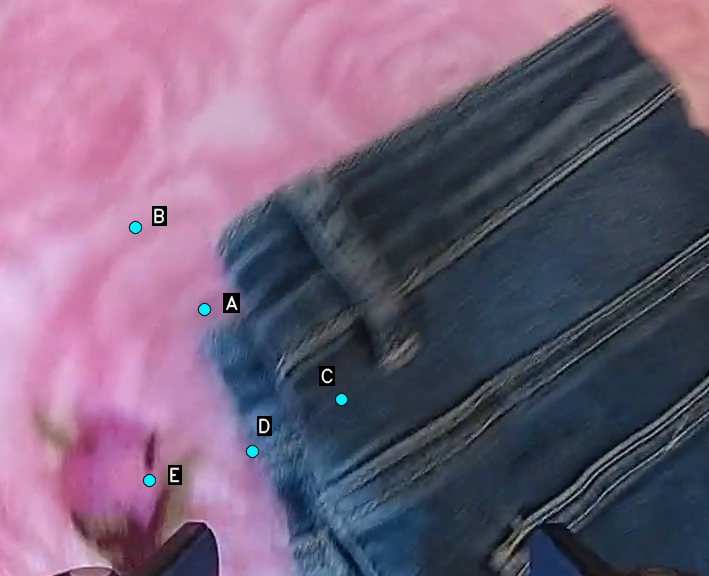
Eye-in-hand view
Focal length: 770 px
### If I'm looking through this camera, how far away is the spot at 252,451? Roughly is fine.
22 cm.

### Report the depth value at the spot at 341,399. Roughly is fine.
21 cm.

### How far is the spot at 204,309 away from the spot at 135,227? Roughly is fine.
4 cm.

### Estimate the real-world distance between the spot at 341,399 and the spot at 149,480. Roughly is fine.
6 cm.

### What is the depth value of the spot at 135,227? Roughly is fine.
24 cm.

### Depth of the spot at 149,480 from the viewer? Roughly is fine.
21 cm.

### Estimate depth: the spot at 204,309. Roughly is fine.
24 cm.

